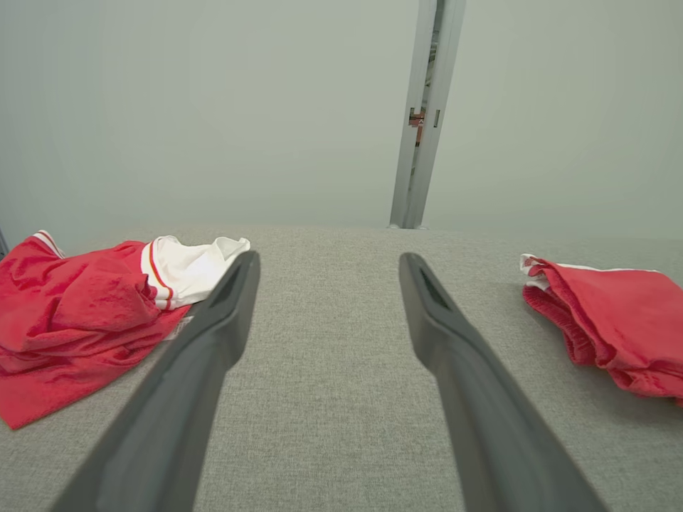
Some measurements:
Q: Tell me the distance between the camera and pixel 89,229. Measure in cm. Just the number.
A: 78.6
Q: Tell me the distance between the camera and pixel 377,234. Measure in cm. Just the number.
A: 48.4
Q: Tell me the distance between the camera and pixel 210,354. Measure in cm. Just the number.
A: 7.2
